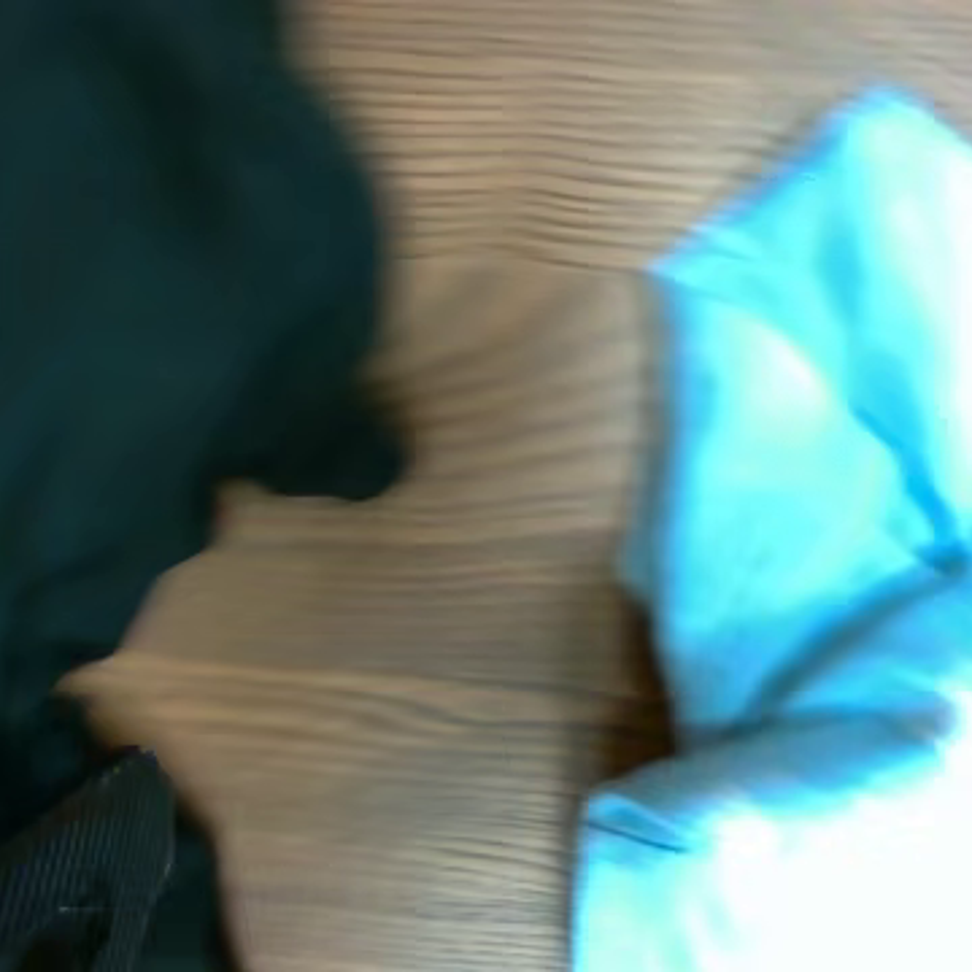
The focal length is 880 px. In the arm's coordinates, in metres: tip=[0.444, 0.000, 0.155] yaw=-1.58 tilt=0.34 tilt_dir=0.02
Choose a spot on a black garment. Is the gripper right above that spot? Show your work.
Black garment: pixel (52, 241)
Going straight down, the gripper lands at: (596, 537)
Gap right in the picture ≈ -0.138 m
Gap up in the picture ≈ 0.079 m
Picture right, in the arm's axes = (cos(yaw), sin(yaw)) = (cos(-1.58), sin(-1.58)) = (-0.009, -1.000)
Picture up, in the arm's axes = (-sin(yaw), cos(yaw)) = (1.000, -0.009)
Move = gap right * picture right + gap up * picture up = -0.138 * (-0.009, -1.000) + 0.079 * (1.000, -0.009) = (0.080, 0.137) m
New position = tip + move = (0.444, 0.000) + (0.080, 0.137) = (0.524, 0.137) m
Length of the move = sqrt(0.080^2 + 0.137^2) = 0.159 m
Lined up (within 0.02 m)? 0.159 >= 0.02, so no
